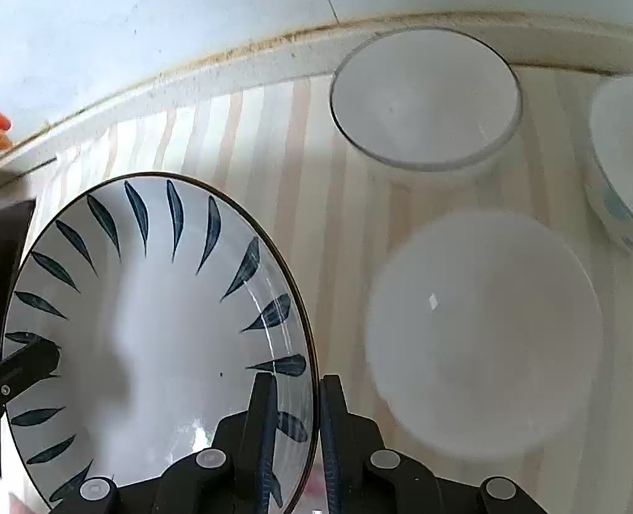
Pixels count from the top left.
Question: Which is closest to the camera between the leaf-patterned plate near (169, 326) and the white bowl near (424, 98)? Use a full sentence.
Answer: Looking at the leaf-patterned plate near (169, 326) and the white bowl near (424, 98), the camera sits closer to the leaf-patterned plate.

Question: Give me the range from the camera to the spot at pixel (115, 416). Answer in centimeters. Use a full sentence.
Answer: From where the picture was taken, the spot at pixel (115, 416) is about 16 cm away.

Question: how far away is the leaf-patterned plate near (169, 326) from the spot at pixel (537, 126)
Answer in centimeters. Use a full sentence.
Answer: The distance from the spot at pixel (537, 126) to the leaf-patterned plate near (169, 326) is 26 cm.

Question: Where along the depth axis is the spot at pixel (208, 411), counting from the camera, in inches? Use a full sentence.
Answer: From the lens, the spot at pixel (208, 411) is about 6 in away.

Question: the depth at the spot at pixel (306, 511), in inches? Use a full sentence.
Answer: Seen from the camera, the spot at pixel (306, 511) lies at a depth of 8 in.

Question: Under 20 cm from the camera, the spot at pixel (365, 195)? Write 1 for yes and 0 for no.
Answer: 0

